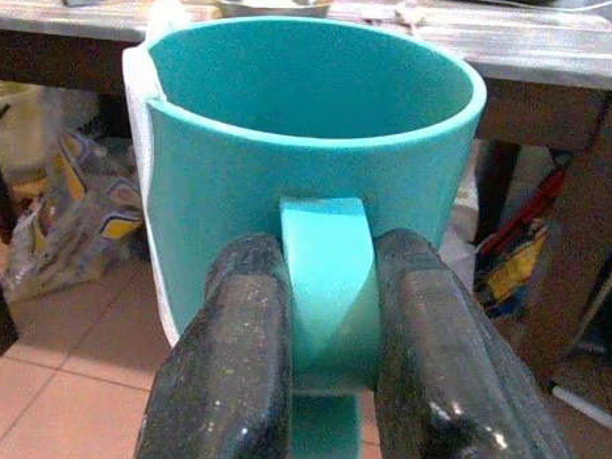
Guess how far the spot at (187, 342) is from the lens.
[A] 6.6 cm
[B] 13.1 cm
A
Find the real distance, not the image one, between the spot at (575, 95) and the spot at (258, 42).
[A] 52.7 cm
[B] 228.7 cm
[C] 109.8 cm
A
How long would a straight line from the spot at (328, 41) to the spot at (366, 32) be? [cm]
1.1 cm
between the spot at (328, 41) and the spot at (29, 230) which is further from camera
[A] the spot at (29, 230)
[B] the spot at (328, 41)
A
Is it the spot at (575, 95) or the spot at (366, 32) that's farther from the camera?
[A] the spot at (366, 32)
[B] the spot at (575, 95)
B
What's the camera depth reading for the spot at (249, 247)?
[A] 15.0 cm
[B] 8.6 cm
B
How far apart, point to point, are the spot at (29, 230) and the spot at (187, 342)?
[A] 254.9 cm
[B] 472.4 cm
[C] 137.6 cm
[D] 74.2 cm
C
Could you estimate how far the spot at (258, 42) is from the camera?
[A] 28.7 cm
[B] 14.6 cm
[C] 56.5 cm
B
